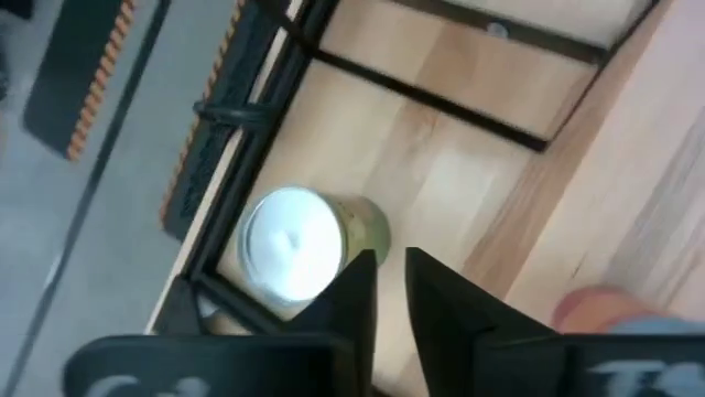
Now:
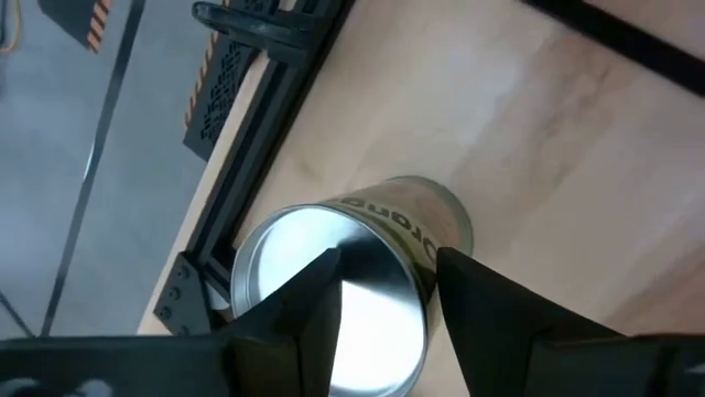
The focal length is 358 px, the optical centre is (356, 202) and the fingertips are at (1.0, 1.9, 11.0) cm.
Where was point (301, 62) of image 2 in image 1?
[263, 132]
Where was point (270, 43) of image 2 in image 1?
[244, 121]
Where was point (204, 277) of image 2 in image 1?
[196, 291]
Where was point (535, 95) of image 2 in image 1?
[401, 136]
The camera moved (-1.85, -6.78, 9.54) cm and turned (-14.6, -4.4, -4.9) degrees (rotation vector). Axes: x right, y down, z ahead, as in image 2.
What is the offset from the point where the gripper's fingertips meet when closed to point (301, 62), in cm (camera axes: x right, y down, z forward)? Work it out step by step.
Match in image 1: (263, 132)
Lens distortion: small
Without the rotation = (263, 132) rotated by (14.6, 4.4, 4.9) degrees = (296, 25)
Shift in y = 25 − 62 = -37 px
Pixels from centre = 25 − 202 = -177 px
Depth = (focal length × move down − pixels from centre × move ahead) / shift = (358 × (-6.78) − (-177) × 9.54) / (-37) = (-2427.24 − (-1688.58)) / (-37) = -738.66 / (-37) = 20.0 cm
Right of the camera = (x − centre x) × depth / focal length = (301 − 356) × 20.0 / 358 = -3.1 cm
Down from the camera = (y − centre y) × depth / focal length = (62 − 202) × 20.0 / 358 = -7.8 cm
Offset = (right, down, depth) − fingertips = (-3.1, -7.8, 20.0) − (1.0, 1.9, 11.0) = (-4.1, -9.7, 9.0) cm
Would closing now pinch that exact spot? no
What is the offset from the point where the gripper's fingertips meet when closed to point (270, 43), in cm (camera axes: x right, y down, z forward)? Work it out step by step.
Match in image 1: (244, 121)
Lens distortion: small
Without the rotation = (244, 121) rotated by (14.6, 4.4, 4.9) degrees = (276, 11)
Shift in y = 11 − 43 = -32 px
Pixels from centre = 11 − 202 = -191 px
Depth = (focal length × move down − pixels from centre × move ahead) / shift = (358 × (-6.78) − (-191) × 9.54) / (-32) = (-2427.24 − (-1822.14)) / (-32) = -605.1 / (-32) = 18.9 cm
Right of the camera = (x − centre x) × depth / focal length = (270 − 356) × 18.9 / 358 = -4.5 cm
Down from the camera = (y − centre y) × depth / focal length = (43 − 202) × 18.9 / 358 = -8.4 cm
Offset = (right, down, depth) − fingertips = (-4.5, -8.4, 18.9) − (1.0, 1.9, 11.0) = (-5.5, -10.3, 7.9) cm
Would closing now pinch that exact spot? no
